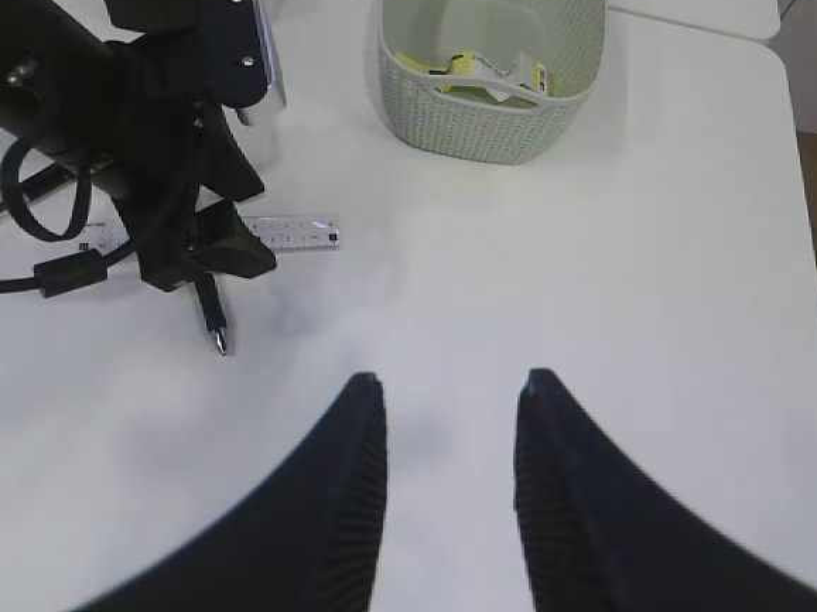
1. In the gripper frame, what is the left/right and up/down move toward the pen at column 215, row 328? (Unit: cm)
Move the gripper 13.4 centimetres to the left and 14.4 centimetres down.
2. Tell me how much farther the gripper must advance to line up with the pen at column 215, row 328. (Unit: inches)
10.3 inches from the fingertips.
